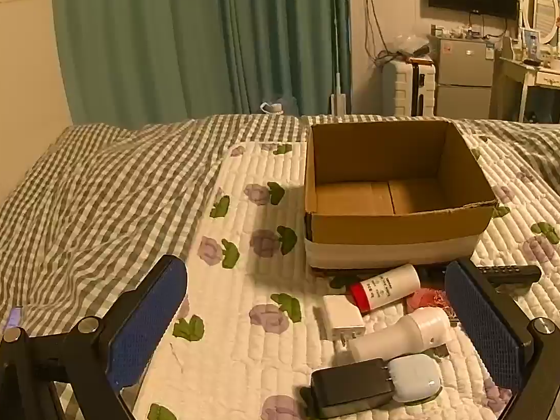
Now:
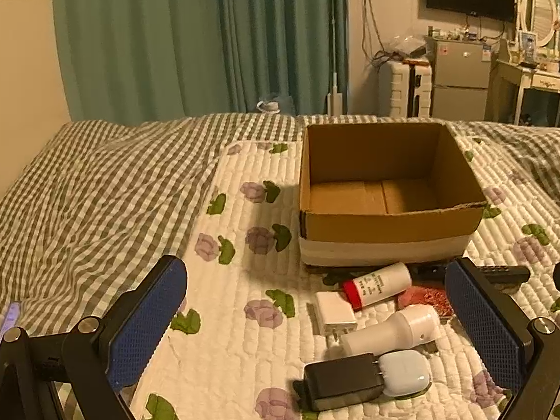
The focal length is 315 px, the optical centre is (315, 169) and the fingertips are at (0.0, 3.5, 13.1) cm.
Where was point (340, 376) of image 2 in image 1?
[348, 382]
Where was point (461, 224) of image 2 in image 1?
[470, 224]
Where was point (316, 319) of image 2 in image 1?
[323, 323]
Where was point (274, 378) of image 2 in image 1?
[281, 385]
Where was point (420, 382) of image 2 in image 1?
[430, 387]
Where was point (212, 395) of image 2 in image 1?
[217, 404]
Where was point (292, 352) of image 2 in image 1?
[299, 358]
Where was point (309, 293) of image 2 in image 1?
[315, 296]
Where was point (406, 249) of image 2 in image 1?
[415, 250]
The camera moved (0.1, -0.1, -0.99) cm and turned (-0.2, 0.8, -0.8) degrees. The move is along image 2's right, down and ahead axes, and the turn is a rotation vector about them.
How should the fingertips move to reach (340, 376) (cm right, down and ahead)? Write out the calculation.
Match in image 1: (348, 382)
Lens distortion: too large to triangulate
Depth by eye: about 23.3 cm
Right of the camera: about 2.2 cm
Down from the camera: about 18.2 cm
Offset = (right, down, depth) - fingertips = (2.2, 18.2, 23.3) - (0.0, 3.5, 13.1) = (2.2, 14.7, 10.2) cm
Between the fingers? no
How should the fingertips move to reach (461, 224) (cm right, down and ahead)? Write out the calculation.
Match in image 1: (470, 224)
Lens distortion: too large to triangulate
Depth by eye: about 33.6 cm
Right of the camera: about 17.1 cm
Down from the camera: about 6.5 cm
Offset = (right, down, depth) - fingertips = (17.1, 6.5, 33.6) - (0.0, 3.5, 13.1) = (17.1, 3.0, 20.5) cm
Between the fingers? no
